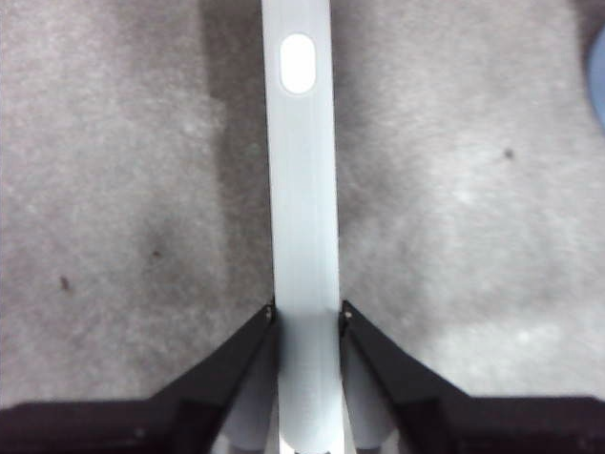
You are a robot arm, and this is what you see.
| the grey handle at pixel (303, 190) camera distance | 12 centimeters |
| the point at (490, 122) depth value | 14 centimeters |
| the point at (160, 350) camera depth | 14 centimeters |
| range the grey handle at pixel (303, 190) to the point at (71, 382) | 9 centimeters |
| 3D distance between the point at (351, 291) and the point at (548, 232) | 7 centimeters |
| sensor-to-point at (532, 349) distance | 14 centimeters |
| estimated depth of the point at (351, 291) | 14 centimeters |
